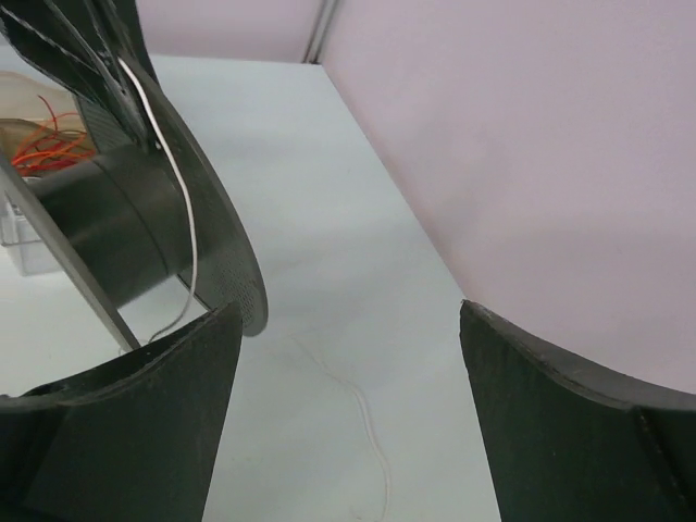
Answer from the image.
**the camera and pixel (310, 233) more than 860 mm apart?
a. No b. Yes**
a.

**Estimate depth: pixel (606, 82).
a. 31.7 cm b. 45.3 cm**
b.

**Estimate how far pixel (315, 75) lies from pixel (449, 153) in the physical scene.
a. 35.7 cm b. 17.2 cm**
a.

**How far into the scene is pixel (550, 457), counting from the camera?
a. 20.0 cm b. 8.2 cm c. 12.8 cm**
b.

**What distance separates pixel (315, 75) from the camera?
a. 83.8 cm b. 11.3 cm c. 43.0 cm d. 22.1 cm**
a.

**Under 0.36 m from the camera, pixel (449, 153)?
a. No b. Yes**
a.

